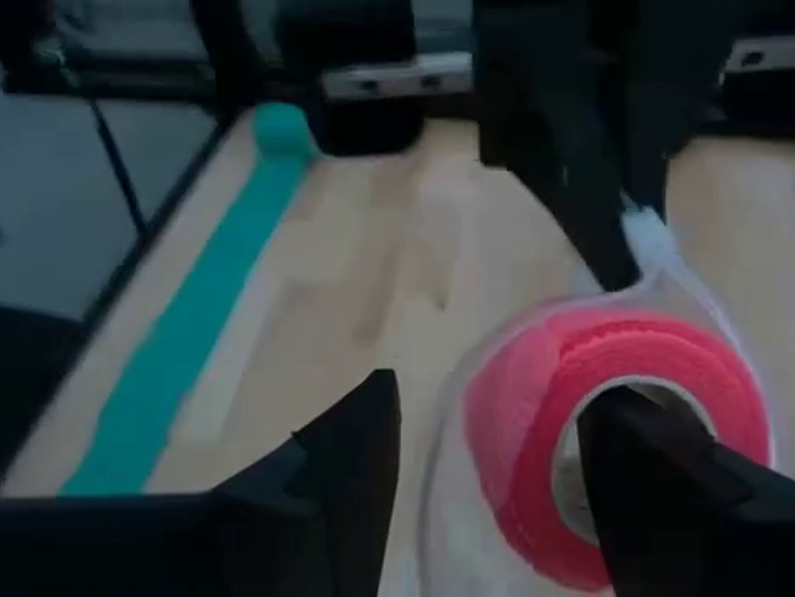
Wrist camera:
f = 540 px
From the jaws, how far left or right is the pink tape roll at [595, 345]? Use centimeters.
2 cm to the right
